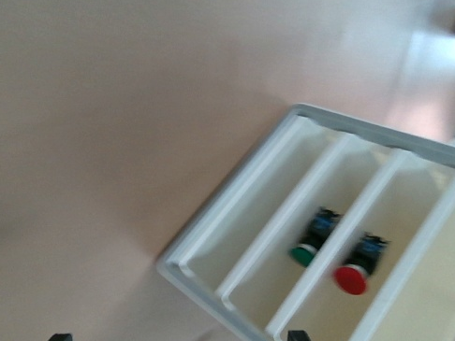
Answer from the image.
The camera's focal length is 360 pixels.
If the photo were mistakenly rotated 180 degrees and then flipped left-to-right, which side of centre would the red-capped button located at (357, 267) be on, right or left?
right
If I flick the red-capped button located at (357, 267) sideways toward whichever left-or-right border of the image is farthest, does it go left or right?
left
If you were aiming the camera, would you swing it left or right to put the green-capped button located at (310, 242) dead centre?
right
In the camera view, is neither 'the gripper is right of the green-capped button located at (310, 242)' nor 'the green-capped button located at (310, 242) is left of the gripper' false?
no
